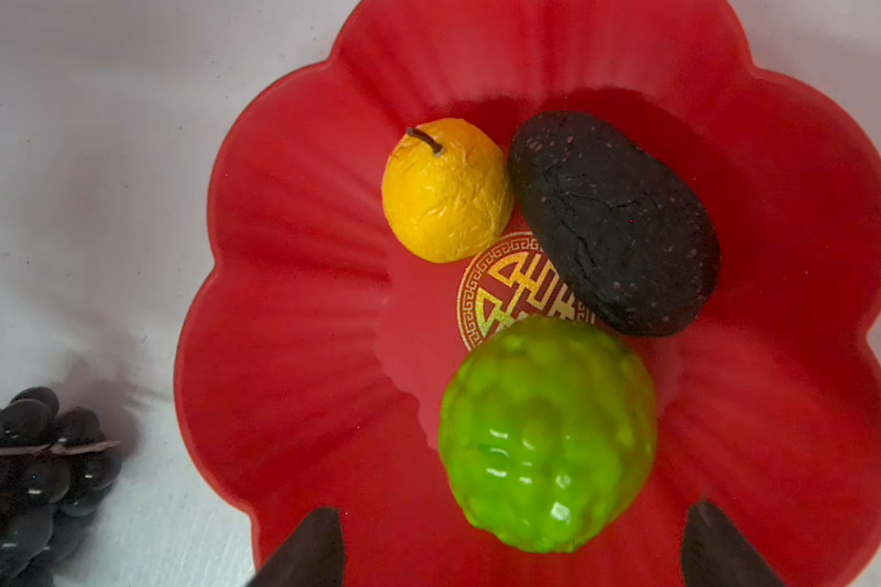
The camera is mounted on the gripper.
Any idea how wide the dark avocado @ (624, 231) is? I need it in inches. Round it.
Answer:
Around 2 in across.
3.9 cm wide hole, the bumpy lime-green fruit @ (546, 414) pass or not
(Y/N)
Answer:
N
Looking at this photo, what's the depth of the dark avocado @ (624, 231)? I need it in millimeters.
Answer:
Roughly 181 mm from the viewpoint.
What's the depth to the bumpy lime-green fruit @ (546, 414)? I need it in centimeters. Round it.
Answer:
Roughly 16 cm.
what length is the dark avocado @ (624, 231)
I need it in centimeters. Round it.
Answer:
It's 9 cm long.
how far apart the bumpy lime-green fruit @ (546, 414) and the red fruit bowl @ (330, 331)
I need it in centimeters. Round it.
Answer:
approx 12 cm
